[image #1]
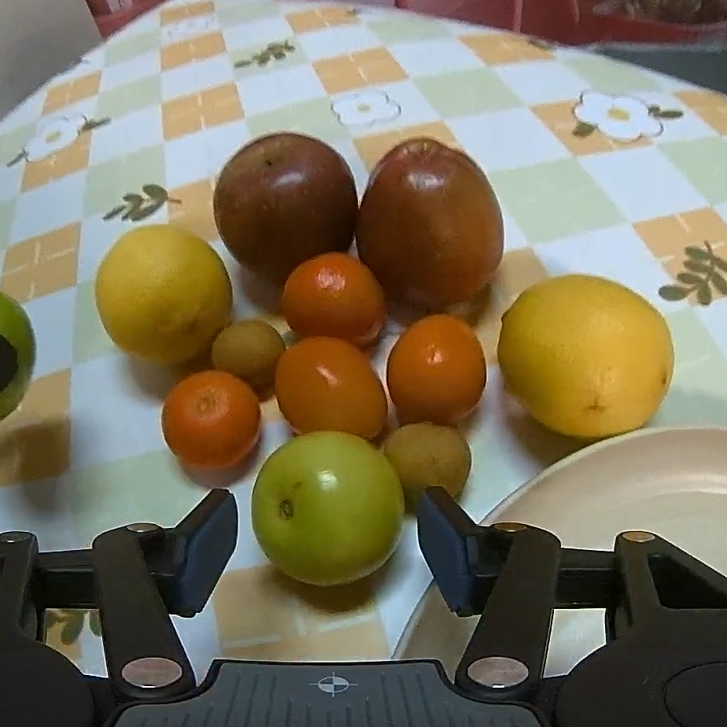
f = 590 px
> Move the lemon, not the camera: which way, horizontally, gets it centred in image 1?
left
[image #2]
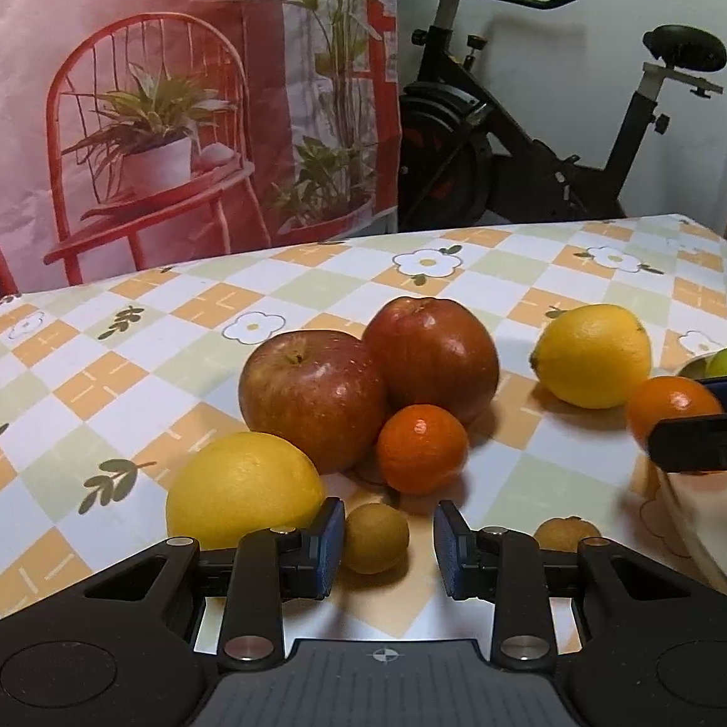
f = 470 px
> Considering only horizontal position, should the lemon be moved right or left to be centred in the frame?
right
